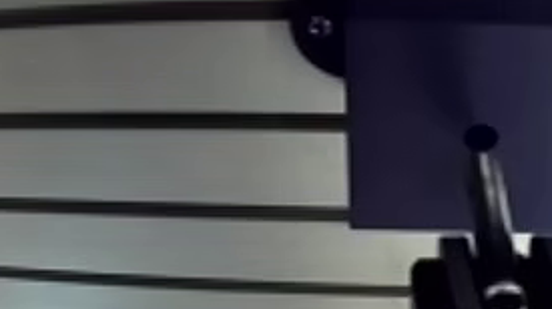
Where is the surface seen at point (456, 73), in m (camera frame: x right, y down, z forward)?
(0.046, -0.021, 0.195)

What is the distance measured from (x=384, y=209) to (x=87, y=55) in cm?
13.6

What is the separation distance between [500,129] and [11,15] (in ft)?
0.635

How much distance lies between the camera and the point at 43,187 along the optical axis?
344mm

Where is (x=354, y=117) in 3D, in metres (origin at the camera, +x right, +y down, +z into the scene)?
(0.021, -0.010, 0.208)

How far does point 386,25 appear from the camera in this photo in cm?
18.9

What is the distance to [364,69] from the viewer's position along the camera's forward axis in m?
0.198

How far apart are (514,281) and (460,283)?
0.071 ft

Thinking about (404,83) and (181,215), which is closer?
(404,83)

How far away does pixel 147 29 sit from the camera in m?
0.282

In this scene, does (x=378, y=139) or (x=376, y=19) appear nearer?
(x=376, y=19)

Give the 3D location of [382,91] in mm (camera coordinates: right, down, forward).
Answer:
(28, -17, 202)

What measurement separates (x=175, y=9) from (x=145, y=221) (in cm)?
11.1

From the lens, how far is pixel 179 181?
0.330 m

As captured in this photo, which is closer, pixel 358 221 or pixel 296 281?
pixel 358 221

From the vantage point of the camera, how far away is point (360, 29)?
7.53 inches

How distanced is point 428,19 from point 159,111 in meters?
0.151

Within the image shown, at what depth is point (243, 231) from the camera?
0.345 meters

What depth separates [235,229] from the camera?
34.6 cm

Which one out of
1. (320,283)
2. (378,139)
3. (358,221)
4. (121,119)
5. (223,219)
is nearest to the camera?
(378,139)

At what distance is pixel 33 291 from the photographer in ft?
1.304

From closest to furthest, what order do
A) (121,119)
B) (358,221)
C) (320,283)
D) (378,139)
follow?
(378,139), (358,221), (121,119), (320,283)

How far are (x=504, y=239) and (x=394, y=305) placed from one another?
0.666ft
